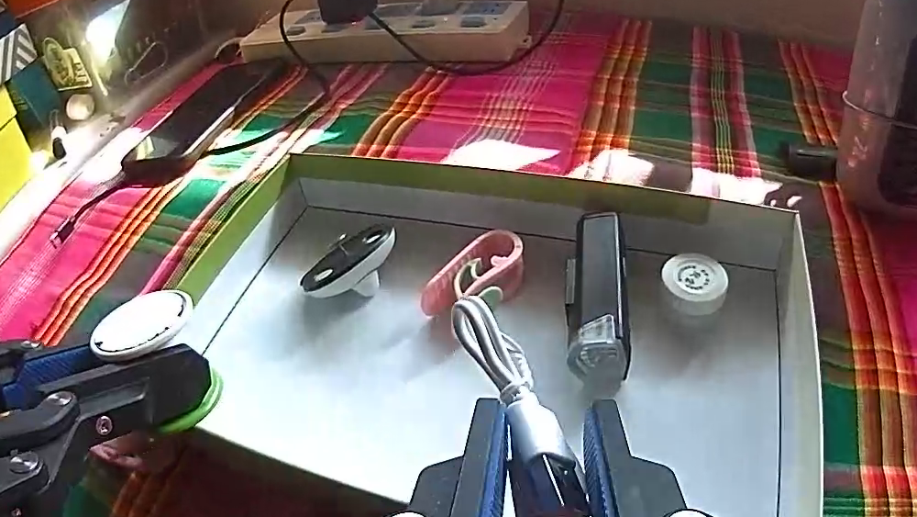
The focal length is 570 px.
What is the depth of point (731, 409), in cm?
19.3
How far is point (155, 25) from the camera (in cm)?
45.0
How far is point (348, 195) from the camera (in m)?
0.27
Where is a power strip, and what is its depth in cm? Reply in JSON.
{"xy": [484, 29], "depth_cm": 38.7}
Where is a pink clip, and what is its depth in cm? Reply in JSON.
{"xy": [494, 253], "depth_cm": 23.7}
